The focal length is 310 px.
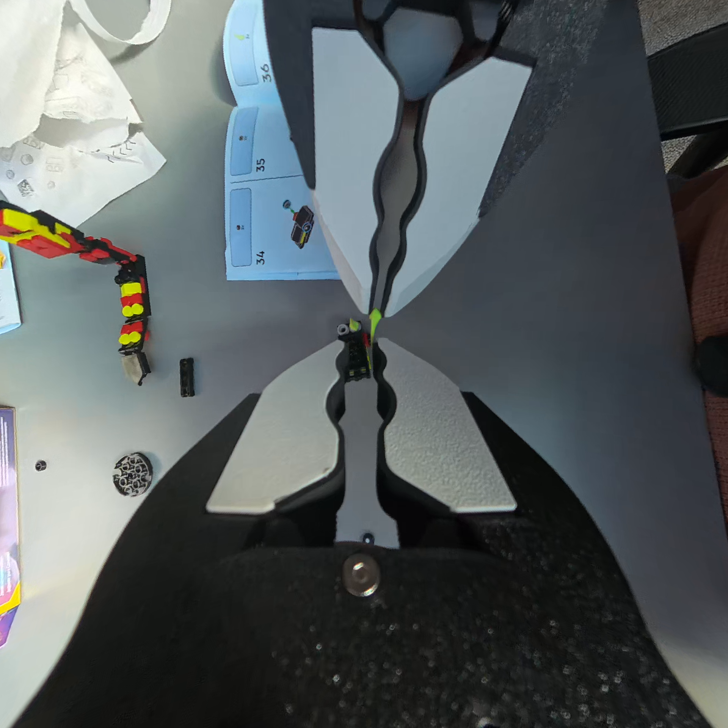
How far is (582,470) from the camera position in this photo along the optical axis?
0.182 metres

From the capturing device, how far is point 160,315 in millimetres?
238

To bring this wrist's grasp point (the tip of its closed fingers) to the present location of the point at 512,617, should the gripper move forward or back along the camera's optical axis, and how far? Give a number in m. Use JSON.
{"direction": "back", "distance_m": 0.099}

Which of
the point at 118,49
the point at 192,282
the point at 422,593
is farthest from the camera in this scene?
the point at 118,49

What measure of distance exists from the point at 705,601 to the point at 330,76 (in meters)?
0.302

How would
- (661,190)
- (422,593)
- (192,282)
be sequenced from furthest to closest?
1. (192,282)
2. (661,190)
3. (422,593)

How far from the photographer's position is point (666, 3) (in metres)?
0.839

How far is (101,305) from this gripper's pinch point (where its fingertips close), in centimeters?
24.0

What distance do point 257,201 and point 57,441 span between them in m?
0.249

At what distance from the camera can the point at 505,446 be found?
7.7cm

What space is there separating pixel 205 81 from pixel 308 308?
20.5cm

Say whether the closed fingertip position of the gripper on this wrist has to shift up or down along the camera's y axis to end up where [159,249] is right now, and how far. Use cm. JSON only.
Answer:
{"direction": "up", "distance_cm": 8.1}

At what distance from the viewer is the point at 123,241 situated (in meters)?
0.248

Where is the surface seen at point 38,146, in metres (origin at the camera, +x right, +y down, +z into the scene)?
(-0.267, -0.179, 0.251)

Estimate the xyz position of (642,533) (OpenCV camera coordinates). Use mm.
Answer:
(159, 97, 174)

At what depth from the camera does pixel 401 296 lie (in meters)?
0.133

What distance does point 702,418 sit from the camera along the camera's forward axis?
17.2 centimetres

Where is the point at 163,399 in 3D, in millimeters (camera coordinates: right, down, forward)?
(-153, 27, 234)

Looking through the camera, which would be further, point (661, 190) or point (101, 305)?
point (101, 305)

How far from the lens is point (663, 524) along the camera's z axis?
0.173 metres

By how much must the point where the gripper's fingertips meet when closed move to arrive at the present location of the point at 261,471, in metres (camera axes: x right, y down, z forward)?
(-0.023, 0.034, -0.073)

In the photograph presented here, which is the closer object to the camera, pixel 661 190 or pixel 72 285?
pixel 661 190

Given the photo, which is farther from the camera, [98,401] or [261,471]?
[98,401]

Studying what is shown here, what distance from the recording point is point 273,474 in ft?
0.228

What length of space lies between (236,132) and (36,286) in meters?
0.215

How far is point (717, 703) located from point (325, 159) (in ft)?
1.072

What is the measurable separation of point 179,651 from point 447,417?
0.070 m
